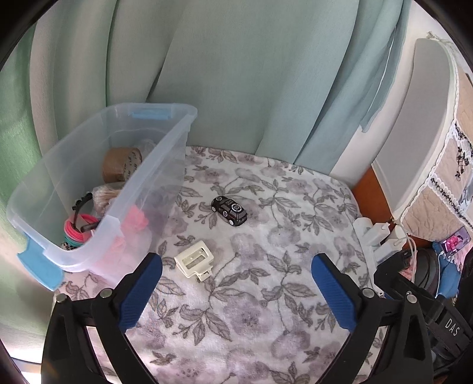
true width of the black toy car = 35 millimeters
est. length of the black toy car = 72 millimeters
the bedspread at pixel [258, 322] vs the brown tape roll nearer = The bedspread
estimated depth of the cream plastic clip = 256 millimeters
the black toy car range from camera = 321 millimeters
